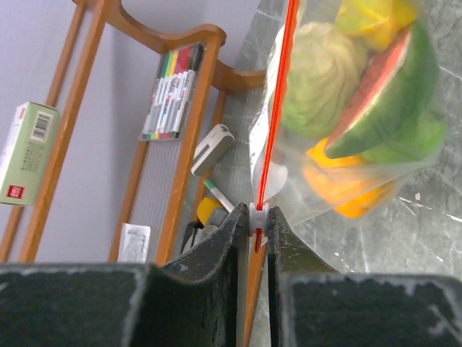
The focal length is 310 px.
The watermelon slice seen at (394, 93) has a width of 5.0 centimetres.
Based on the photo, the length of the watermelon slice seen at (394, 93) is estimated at 9.6 centimetres.
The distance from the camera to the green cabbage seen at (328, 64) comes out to 22.0 centimetres.
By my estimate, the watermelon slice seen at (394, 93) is 21.0 centimetres from the camera.
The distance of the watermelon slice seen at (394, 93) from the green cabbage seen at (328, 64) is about 5.0 centimetres.
